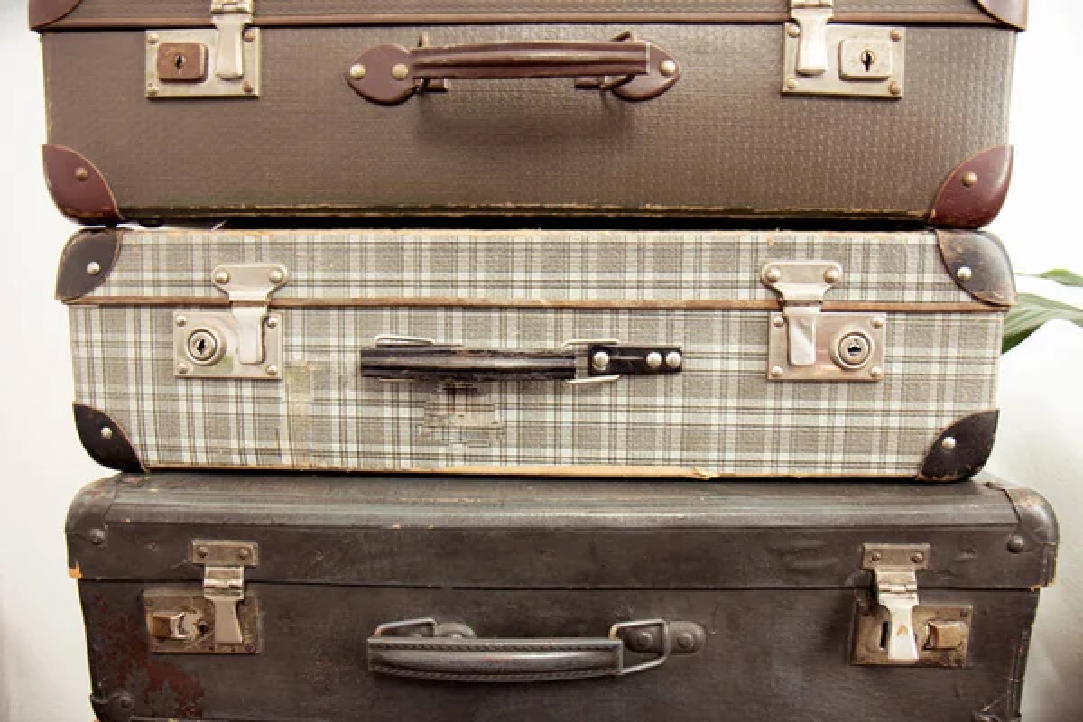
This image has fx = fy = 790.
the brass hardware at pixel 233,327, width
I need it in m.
0.069 m
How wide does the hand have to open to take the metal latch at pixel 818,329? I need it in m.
0.075 m
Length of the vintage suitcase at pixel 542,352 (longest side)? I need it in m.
0.591 m
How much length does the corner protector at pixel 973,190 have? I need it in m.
0.067 m
